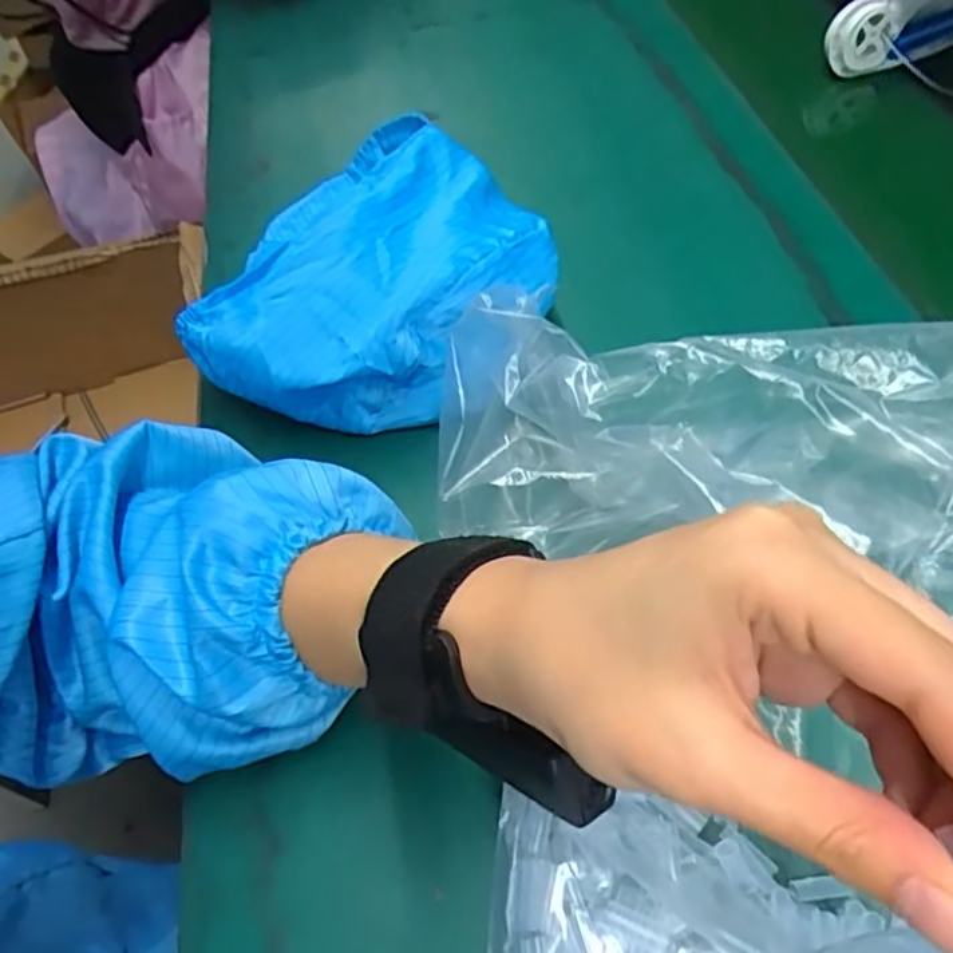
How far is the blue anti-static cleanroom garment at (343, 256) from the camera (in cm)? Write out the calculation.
Edges: (470, 151), (228, 392)
Real size ≈ 17.9 cm
Apparent size = √((470 − 228)² + (392 − 151)²) = 342 px
Focal length ≈ 760 px
Distance from the camera = focal length × real size ÷ apparent size = 760 × 17.9 ÷ 342 = 39.8 cm
